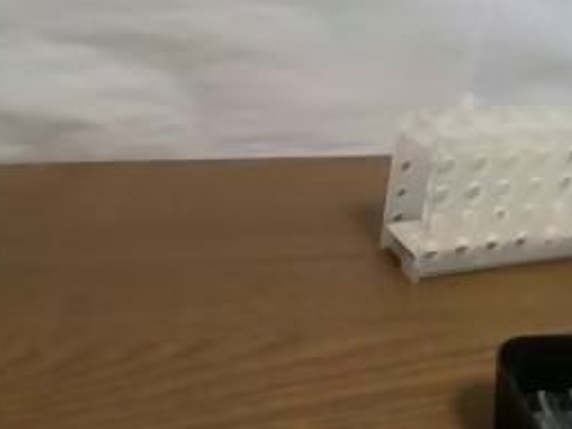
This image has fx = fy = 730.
Could you estimate how far the point at x=465, y=398 is from the camera?
A: 800 millimeters
B: 1669 millimeters
C: 184 millimeters
D: 383 millimeters
Answer: D
Give me the direct distance from the point at x=151, y=203 to the point at x=465, y=398.
A: 285 millimeters
B: 540 millimeters
Answer: A
The point at x=335, y=93 is how far from the camera?
A: 632 millimeters
B: 348 millimeters
C: 106 millimeters
D: 192 millimeters
Answer: A
How far back from the lens is the point at x=256, y=214?
A: 182 millimeters
B: 318 millimeters
C: 555 millimeters
Answer: C
So how far away from us is the point at x=7, y=52 in this picture?
A: 565 millimeters
B: 2457 millimeters
C: 5124 millimeters
D: 1179 millimeters
Answer: A
